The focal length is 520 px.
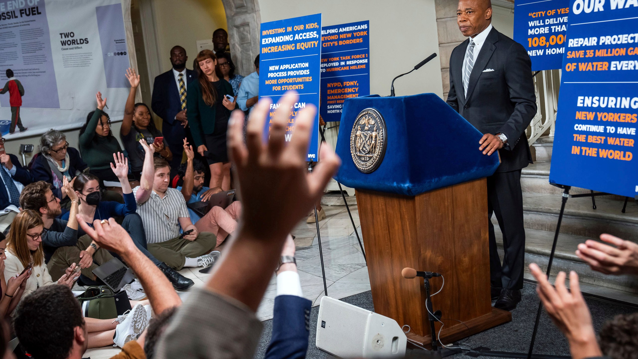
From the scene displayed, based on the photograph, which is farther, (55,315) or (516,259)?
(516,259)

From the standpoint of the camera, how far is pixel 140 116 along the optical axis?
527 centimetres

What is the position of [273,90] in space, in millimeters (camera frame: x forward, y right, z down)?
(3939, -343, -671)

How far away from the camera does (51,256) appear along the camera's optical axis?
3.62m

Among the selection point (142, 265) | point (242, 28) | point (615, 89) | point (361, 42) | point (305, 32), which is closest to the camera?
point (142, 265)

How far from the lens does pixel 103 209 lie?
4.04 meters

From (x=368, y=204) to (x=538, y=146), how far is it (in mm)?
2577

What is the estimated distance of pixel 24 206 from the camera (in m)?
3.48

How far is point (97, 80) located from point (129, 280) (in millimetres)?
2634

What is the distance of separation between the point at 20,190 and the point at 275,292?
221cm

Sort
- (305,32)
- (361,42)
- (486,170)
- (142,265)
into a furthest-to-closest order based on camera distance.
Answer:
1. (361,42)
2. (305,32)
3. (486,170)
4. (142,265)

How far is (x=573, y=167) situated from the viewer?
219cm

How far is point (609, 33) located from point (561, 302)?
1529mm

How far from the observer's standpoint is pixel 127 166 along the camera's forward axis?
3.72m

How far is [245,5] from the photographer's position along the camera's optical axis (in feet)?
19.3

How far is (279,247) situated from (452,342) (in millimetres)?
2211

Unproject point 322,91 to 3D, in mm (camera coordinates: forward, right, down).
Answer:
(4859, 29, -813)

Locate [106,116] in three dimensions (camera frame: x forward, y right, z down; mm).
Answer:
(4934, -1999, -594)

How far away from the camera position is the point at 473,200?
2.46m

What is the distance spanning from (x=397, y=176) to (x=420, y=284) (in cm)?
49

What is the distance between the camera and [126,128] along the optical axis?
5164mm

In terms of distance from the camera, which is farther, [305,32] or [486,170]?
[305,32]

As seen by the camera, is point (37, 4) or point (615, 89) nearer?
point (615, 89)
